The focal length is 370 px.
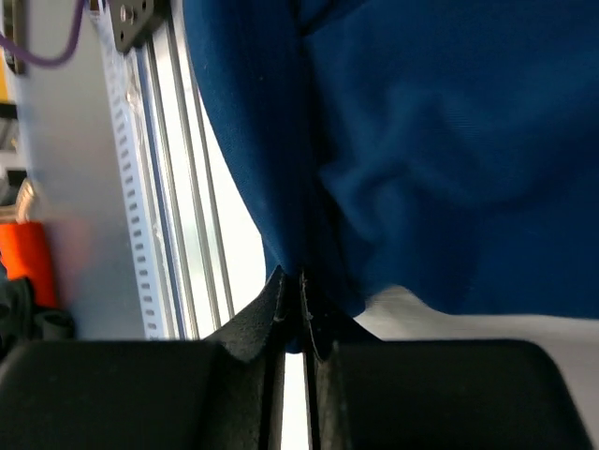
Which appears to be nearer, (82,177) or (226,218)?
(226,218)

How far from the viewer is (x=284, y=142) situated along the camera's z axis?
14.3cm

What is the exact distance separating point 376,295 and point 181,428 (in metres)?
0.12

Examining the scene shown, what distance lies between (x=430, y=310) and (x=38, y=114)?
1.857 ft

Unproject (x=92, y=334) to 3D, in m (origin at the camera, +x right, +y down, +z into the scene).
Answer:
(-0.237, 0.124, 0.418)

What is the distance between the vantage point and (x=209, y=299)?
0.773 ft

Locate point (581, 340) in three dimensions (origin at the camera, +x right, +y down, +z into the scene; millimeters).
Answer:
(80, 32, 102)

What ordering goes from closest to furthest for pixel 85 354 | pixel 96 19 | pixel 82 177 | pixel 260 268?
1. pixel 85 354
2. pixel 260 268
3. pixel 96 19
4. pixel 82 177

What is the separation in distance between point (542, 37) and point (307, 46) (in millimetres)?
88

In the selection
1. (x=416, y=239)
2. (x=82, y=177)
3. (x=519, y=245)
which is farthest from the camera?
(x=82, y=177)

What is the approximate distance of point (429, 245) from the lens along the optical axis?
12.8cm

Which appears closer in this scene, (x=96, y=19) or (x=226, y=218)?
(x=226, y=218)

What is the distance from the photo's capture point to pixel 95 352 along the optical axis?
34 mm

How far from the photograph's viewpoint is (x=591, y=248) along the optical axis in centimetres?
9.6

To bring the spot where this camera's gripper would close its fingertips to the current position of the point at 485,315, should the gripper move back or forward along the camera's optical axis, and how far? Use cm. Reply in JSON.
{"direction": "back", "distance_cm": 3.0}

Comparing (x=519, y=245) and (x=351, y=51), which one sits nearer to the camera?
(x=519, y=245)

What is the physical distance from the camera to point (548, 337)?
0.11 metres

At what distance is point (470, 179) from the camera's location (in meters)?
0.12

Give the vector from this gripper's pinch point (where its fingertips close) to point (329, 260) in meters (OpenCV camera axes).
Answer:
(0.015, -0.007, 0.001)

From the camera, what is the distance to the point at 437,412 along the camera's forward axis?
0.114 feet

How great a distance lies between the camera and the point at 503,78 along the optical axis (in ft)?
0.35

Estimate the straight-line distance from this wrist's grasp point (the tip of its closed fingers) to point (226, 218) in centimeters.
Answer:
8.3

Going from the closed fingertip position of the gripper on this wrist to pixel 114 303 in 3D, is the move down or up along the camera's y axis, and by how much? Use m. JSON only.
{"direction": "down", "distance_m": 0.054}

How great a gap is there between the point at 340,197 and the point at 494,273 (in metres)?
0.06

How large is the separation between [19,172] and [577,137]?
27.55 inches

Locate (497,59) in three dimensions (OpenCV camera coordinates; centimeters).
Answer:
(5.9, -4.9, 10.7)
